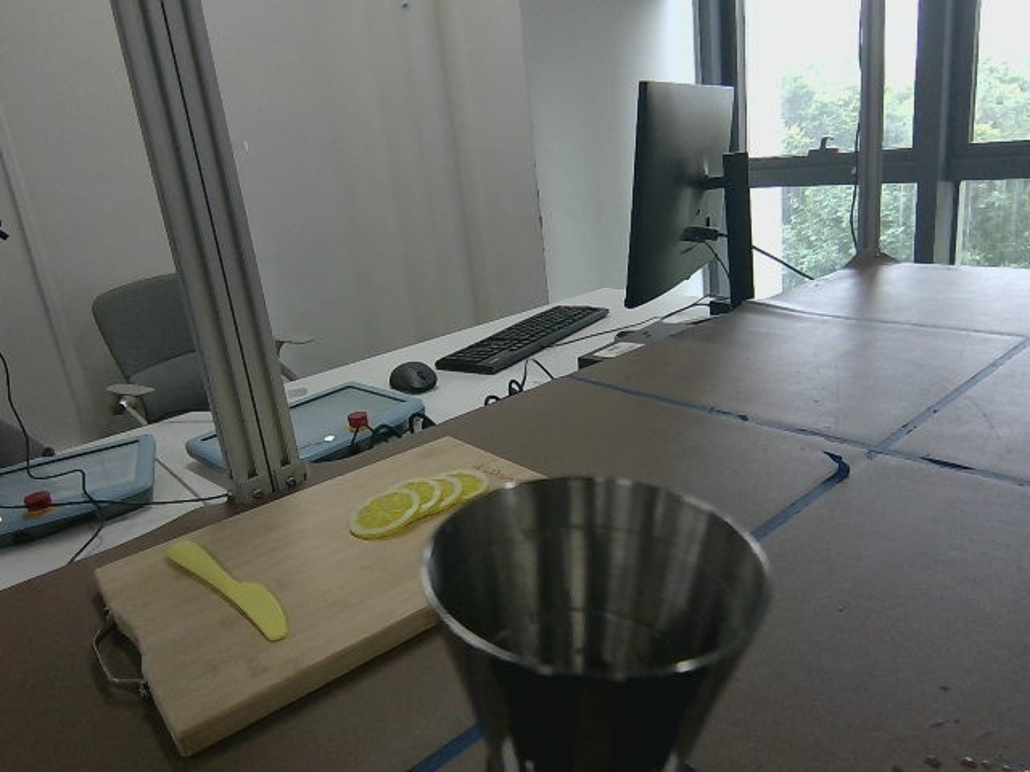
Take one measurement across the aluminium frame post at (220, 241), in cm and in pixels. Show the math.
Actual span ≈ 6.2 cm
Edge pixels: (172, 253), (248, 235)
Span in the image = sqrt((248 - 172)^2 + (253 - 235)^2) = 78 px
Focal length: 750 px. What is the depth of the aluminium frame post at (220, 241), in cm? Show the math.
Depth = focal length * actual span / span in the image = 750 * 6.2 / 78 = 59.6 cm
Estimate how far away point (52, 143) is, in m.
2.147
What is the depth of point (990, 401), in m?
0.729
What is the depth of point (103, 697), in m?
0.450
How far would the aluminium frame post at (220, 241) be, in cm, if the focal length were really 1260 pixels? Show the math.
Depth = focal length * actual span / span in the image = 1260 * 6.2 / 78 = 100.2 cm
